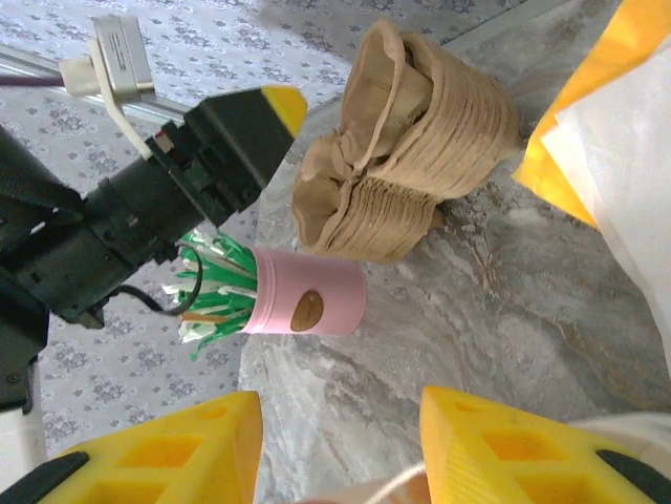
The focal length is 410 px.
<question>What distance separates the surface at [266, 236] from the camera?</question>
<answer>Approx. 31.7 in</answer>
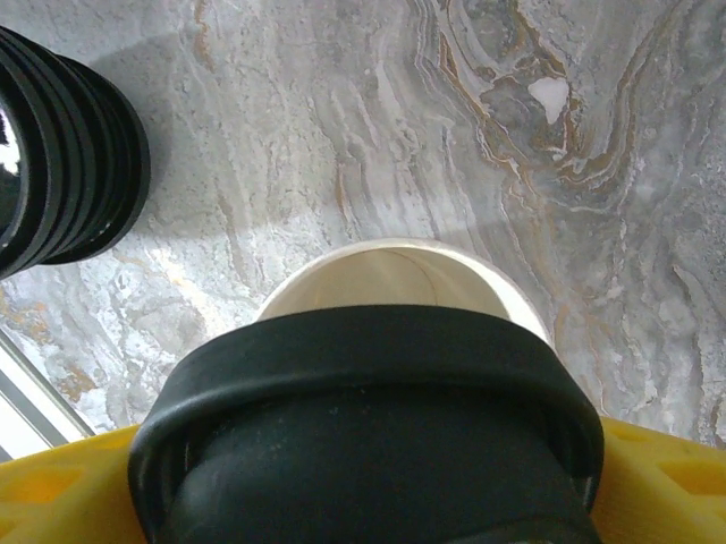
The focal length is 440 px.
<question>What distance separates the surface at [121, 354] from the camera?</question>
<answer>Approx. 9.0 in</answer>
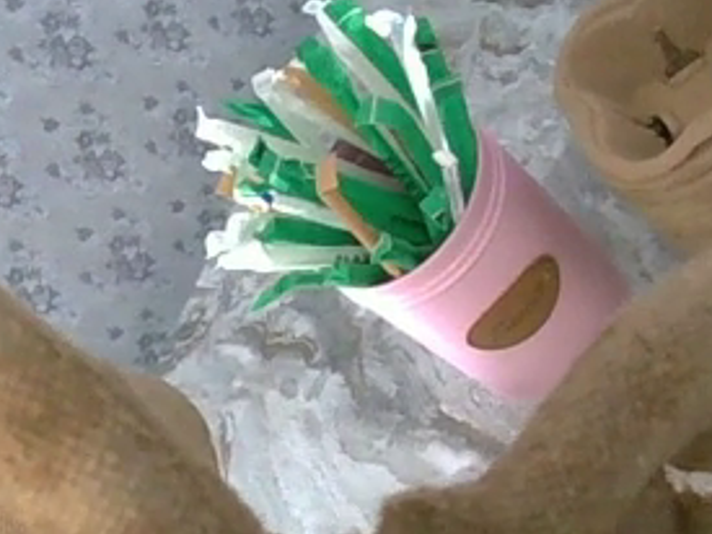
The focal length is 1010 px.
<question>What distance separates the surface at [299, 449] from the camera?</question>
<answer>Approx. 26.0 in</answer>
